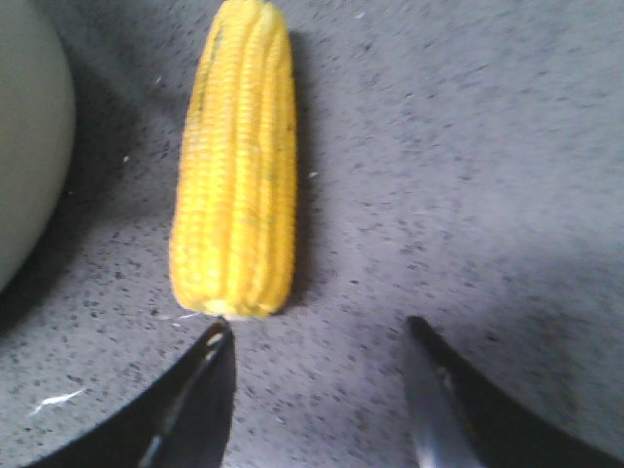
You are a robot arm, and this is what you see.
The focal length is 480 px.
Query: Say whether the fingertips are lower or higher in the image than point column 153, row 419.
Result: higher
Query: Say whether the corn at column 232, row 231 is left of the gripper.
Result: yes
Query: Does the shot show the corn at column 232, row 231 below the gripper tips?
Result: no
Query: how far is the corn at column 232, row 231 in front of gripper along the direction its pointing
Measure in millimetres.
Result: 71
